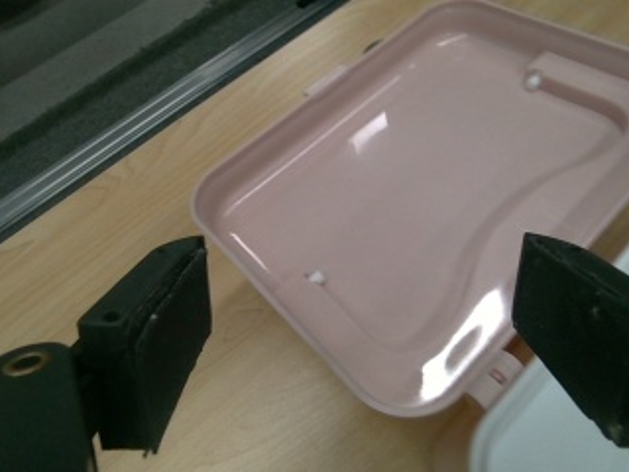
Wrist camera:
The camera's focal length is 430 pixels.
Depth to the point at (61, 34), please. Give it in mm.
1391

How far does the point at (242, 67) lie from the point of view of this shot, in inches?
48.9

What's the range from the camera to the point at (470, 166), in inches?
8.8

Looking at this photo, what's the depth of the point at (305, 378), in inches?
10.6

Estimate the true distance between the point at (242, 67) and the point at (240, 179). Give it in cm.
112.1

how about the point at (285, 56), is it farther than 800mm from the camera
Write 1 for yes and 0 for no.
0

